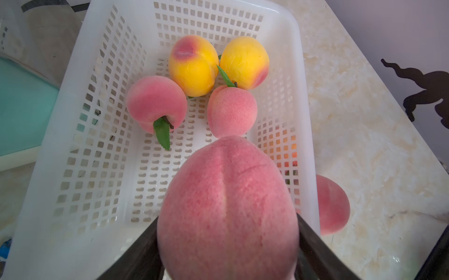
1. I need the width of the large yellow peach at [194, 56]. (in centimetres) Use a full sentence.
Width-wise, the large yellow peach at [194, 56] comes in at 6.9 cm.
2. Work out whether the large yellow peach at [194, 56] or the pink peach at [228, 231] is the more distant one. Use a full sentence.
Comparing how far the large yellow peach at [194, 56] and the pink peach at [228, 231] are from the camera, the farther is the large yellow peach.
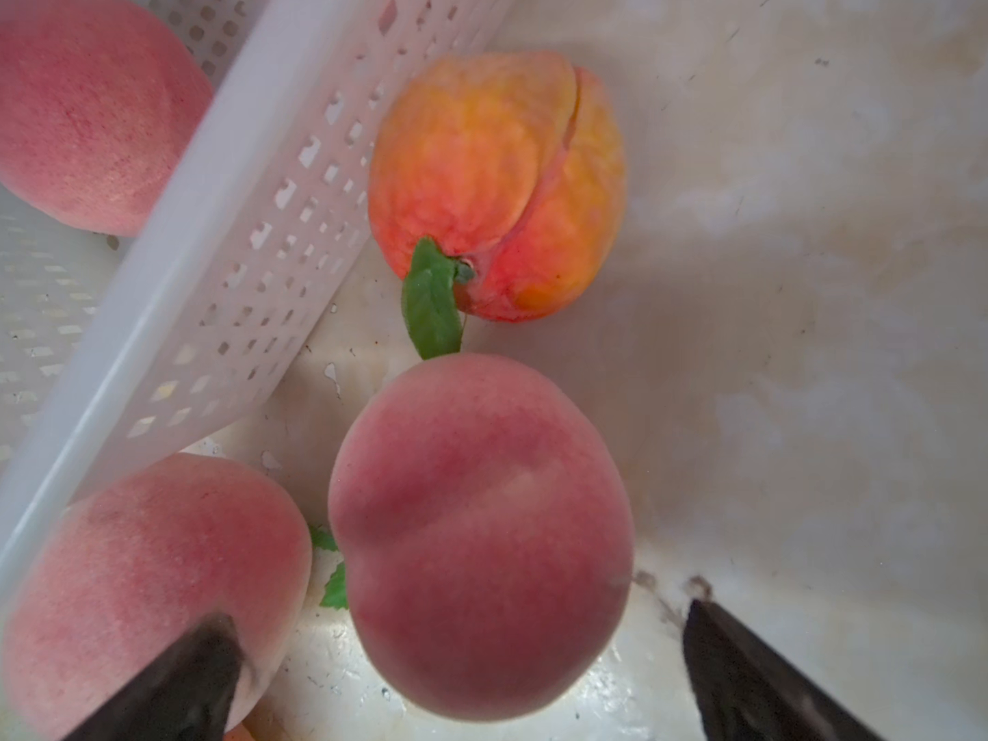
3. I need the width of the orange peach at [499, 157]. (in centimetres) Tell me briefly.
Width-wise, the orange peach at [499, 157] comes in at 6.7 cm.
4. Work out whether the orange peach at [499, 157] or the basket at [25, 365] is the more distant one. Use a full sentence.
Comparing how far the orange peach at [499, 157] and the basket at [25, 365] are from the camera, the farther is the basket.
